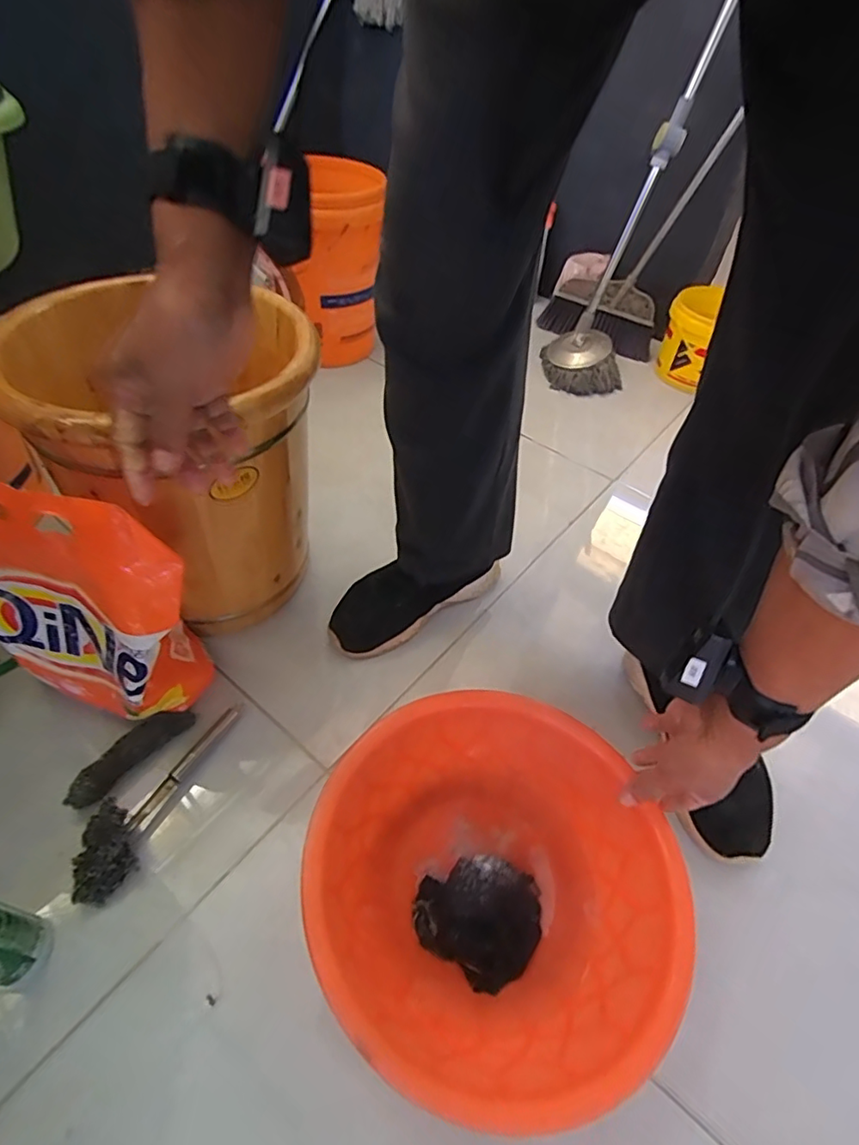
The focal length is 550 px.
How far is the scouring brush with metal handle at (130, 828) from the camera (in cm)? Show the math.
Endpoints: (230, 707), (97, 906)
Actual size ≈ 27.8 cm
Size in pixels = sqrt((230 - 97)^2 + (906 - 707)^2) = 239 px
Depth = focal length * actual size / size in pixels = 550 * 27.8 / 239 = 64.0 cm
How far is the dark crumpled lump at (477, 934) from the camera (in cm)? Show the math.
Endpoints: (477, 854), (477, 993)
Actual size ≈ 14.4 cm
Size in pixels = 993 - 854 = 139 px
Depth = focal length * actual size / size in pixels = 550 * 14.4 / 139 = 57.0 cm
